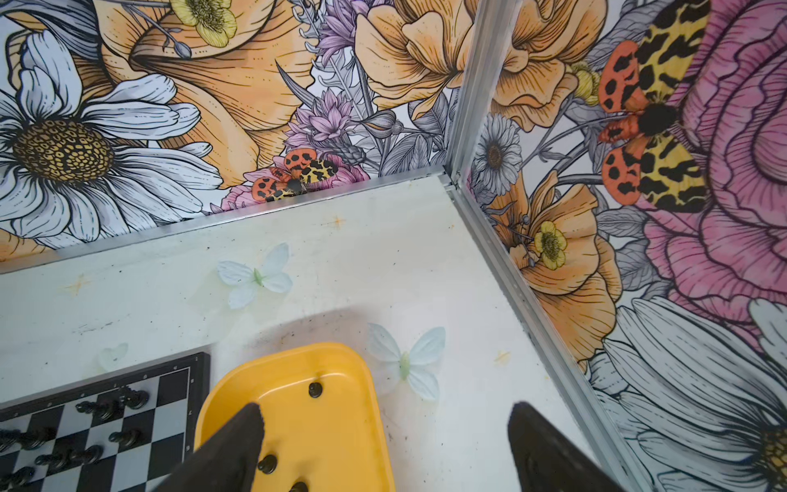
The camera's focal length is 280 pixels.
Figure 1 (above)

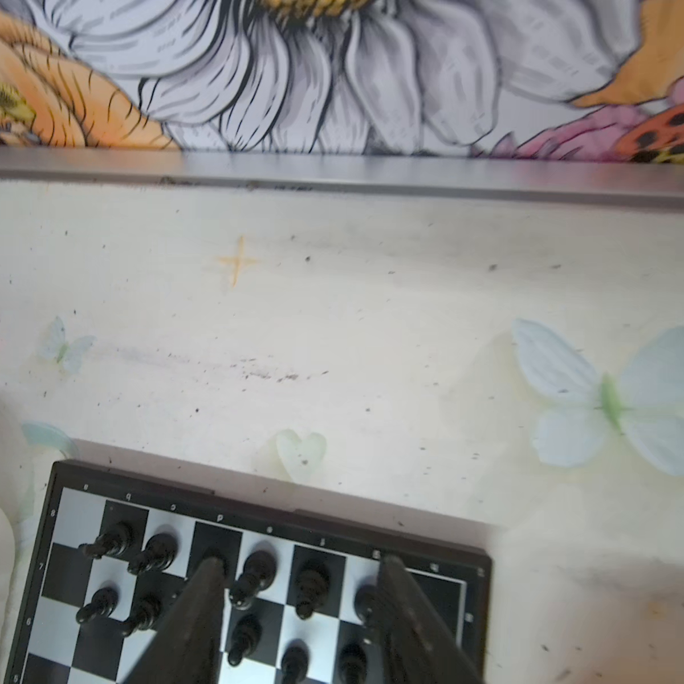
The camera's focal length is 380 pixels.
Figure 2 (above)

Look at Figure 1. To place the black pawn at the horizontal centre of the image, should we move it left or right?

right

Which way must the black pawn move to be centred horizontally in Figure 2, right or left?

right

